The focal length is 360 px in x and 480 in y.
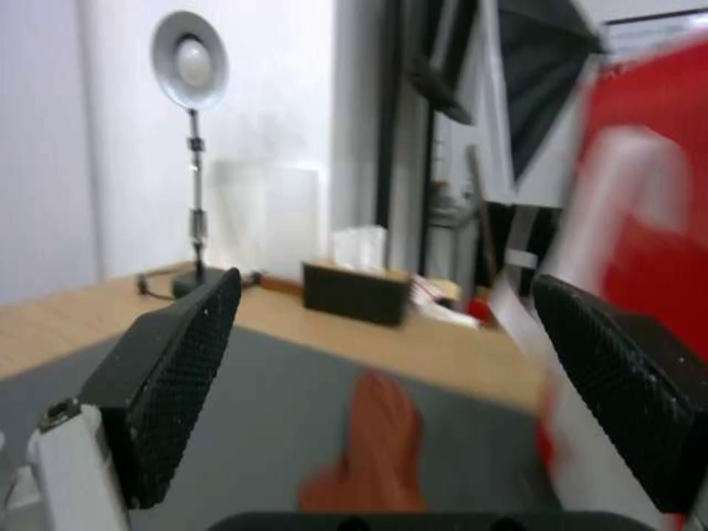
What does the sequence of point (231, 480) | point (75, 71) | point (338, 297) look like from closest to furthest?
point (231, 480) → point (338, 297) → point (75, 71)

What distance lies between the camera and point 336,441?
0.442 metres

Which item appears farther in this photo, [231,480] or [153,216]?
[153,216]

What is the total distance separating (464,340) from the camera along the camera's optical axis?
0.745 m

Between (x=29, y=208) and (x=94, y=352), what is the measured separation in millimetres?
863

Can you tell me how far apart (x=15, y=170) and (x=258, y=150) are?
31.22 inches

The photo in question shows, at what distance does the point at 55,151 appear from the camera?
1.199 m

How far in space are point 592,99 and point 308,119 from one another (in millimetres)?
772

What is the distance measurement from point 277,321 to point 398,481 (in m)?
0.485

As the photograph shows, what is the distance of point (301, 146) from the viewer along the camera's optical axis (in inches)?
38.16

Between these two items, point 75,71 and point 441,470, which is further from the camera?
point 75,71

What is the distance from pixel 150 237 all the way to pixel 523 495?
1.285 m

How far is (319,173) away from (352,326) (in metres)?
0.339

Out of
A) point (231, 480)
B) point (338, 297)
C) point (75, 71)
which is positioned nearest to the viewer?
point (231, 480)

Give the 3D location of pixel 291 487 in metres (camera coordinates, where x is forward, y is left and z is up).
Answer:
(0.373, 0.067, -0.171)

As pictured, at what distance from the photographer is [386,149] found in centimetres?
107.0

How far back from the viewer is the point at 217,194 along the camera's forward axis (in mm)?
1107

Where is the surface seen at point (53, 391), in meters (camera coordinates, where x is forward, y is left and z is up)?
(0.489, 0.415, -0.126)

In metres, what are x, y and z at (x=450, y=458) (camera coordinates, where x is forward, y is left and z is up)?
(0.430, -0.114, -0.170)

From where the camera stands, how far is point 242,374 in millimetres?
566

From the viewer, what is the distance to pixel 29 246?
3.785ft

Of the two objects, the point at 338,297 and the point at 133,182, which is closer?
the point at 338,297

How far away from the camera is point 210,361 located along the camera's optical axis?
0.096 meters
